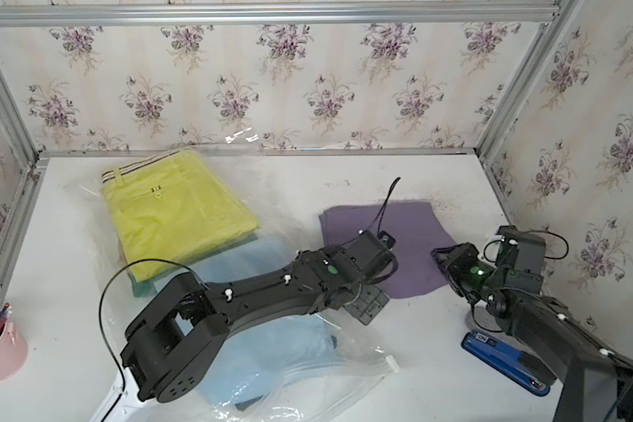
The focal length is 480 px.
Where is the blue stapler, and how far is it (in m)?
(506, 362), 0.871 m
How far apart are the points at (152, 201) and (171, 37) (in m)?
0.356
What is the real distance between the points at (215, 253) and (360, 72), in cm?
54.1
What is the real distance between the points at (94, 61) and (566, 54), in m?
1.004
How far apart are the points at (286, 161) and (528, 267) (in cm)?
65.4
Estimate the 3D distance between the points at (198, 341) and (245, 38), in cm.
72.8
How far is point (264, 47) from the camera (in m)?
1.059
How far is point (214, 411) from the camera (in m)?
0.821
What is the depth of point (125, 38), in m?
1.029
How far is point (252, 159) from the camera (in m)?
1.206
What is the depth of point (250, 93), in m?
1.148
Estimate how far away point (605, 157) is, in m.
0.893
